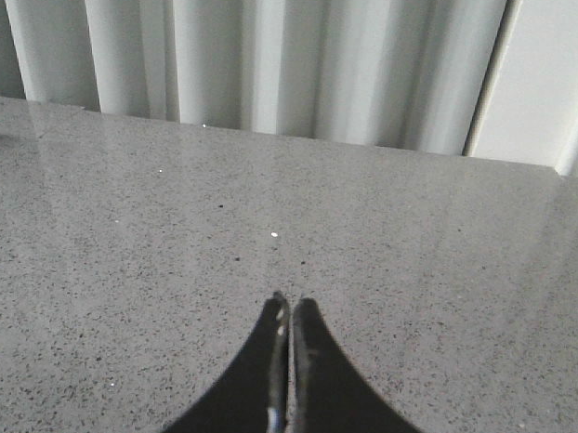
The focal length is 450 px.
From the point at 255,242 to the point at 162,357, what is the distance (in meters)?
0.15

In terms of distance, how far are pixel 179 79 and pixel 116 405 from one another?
0.49 metres

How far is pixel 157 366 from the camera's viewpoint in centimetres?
31.5

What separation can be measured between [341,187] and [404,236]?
112 mm

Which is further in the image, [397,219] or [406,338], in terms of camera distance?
[397,219]

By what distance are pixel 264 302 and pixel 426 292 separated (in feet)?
0.47

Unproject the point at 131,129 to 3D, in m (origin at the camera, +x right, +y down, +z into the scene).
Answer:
(-0.225, -0.124, 0.650)

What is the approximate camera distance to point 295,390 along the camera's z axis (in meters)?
0.29

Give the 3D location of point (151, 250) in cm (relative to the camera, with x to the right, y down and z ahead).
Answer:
(-12.7, 3.1, 42.0)

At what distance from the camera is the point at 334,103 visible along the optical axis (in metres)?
0.66

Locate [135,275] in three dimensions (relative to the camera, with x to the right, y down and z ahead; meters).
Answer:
(-0.131, 0.050, 0.390)

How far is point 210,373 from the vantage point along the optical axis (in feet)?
1.03

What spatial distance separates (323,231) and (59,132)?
403 mm

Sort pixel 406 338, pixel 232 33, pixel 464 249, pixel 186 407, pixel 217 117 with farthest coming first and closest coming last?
1. pixel 217 117
2. pixel 232 33
3. pixel 464 249
4. pixel 406 338
5. pixel 186 407

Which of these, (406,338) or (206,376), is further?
(406,338)

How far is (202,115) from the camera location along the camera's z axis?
686 millimetres

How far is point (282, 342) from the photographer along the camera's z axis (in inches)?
3.59

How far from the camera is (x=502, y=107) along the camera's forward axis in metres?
0.60

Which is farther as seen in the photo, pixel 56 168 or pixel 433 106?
pixel 433 106

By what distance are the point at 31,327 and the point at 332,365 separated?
0.32m

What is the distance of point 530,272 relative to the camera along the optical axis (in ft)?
1.43

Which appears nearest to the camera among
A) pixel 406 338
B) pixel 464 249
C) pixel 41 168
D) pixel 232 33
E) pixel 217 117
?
pixel 406 338

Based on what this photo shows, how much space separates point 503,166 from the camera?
63.3cm
